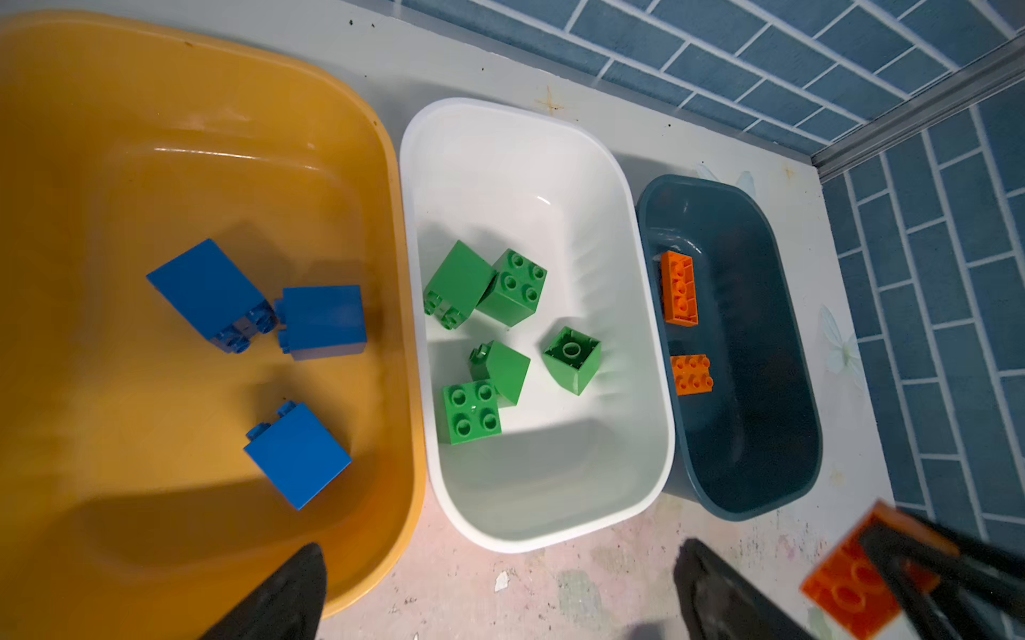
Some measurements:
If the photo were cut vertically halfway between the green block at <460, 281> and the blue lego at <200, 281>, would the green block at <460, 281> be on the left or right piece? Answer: right
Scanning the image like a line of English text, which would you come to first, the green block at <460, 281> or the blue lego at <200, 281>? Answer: the blue lego
